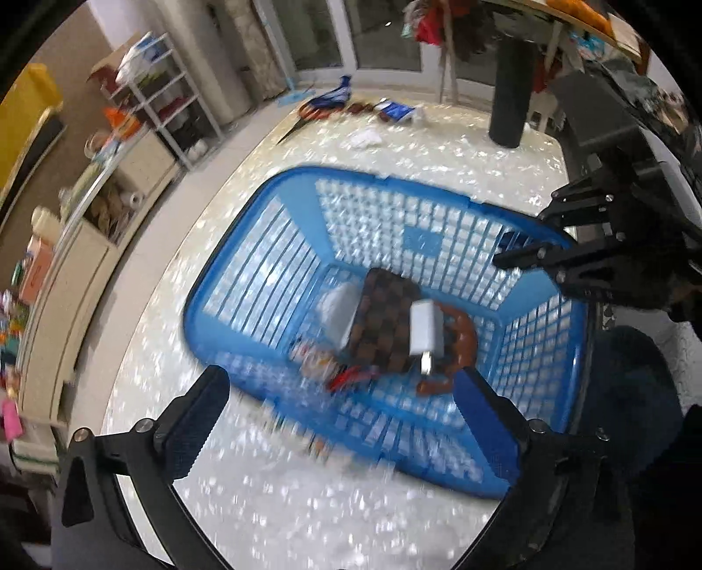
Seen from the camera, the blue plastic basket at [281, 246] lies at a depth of 24.7 cm.
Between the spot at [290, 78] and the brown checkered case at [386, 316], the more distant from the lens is the spot at [290, 78].
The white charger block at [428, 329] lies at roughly 21.8 cm from the camera.
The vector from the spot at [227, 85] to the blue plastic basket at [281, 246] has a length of 178.0 cm.
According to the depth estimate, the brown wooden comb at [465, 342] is 24.3 cm from the camera.
